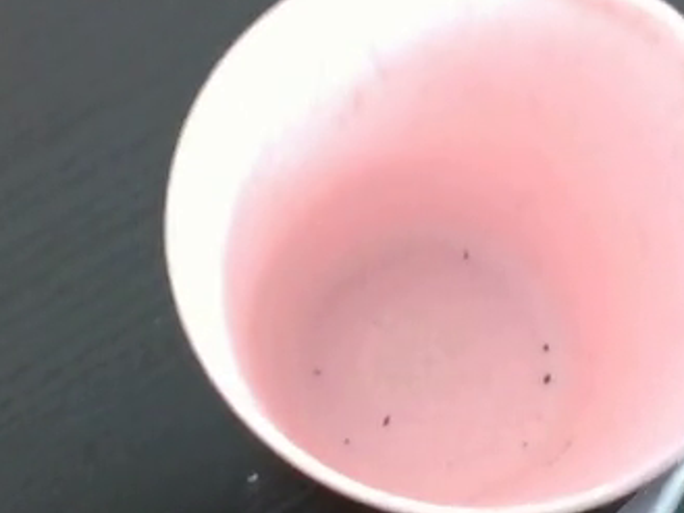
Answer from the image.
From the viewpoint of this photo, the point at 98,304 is 25 centimetres away.
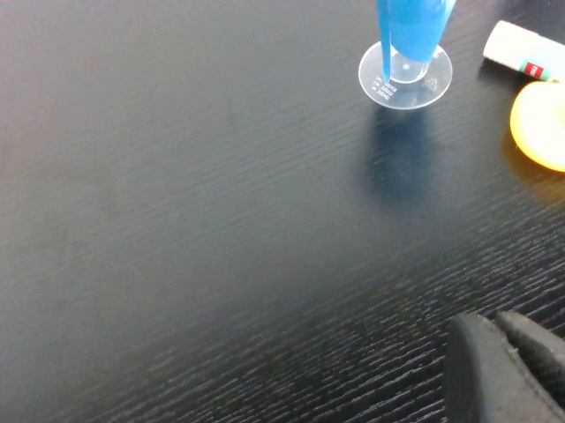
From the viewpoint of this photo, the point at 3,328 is 26 centimetres away.
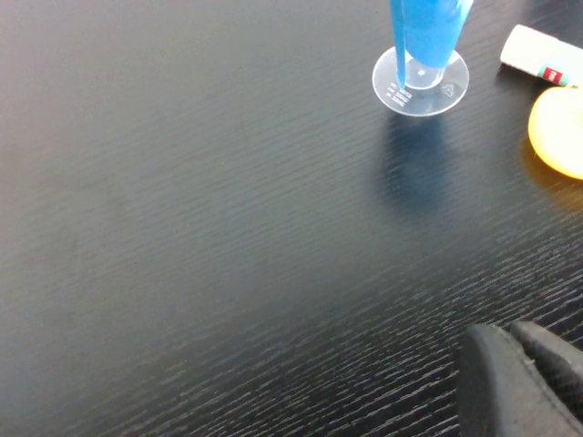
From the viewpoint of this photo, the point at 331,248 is 27 centimetres away.
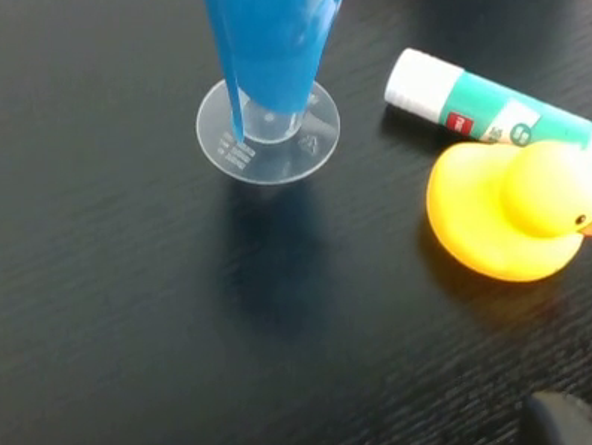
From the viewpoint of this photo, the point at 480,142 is 33 centimetres away.
